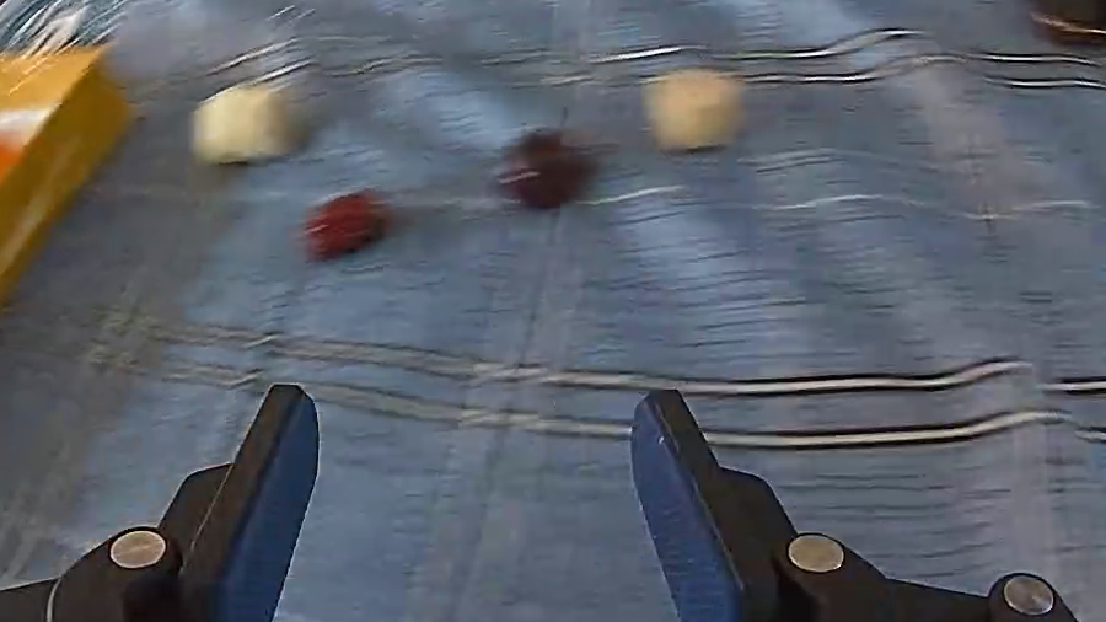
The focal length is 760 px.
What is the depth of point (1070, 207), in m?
0.194
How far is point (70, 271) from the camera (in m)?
0.293
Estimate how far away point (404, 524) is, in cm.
19.0
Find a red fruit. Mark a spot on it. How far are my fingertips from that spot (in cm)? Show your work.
Where the fingertips would meet: at (477, 416), depth ≈ 12.9 cm
Red fruit: at (344, 225), depth ≈ 25.8 cm
Forward = object depth − fingertip depth = 25.8 − 12.9 = 12.9 cm
Right of the fingertips ≈ -4.5 cm
Down from the fingertips ≈ -3.0 cm
Straight-line distance = √(forward² + right² + down²) = √(12.9² + (-4.5)² + (-3.0)²) = 14.0 cm
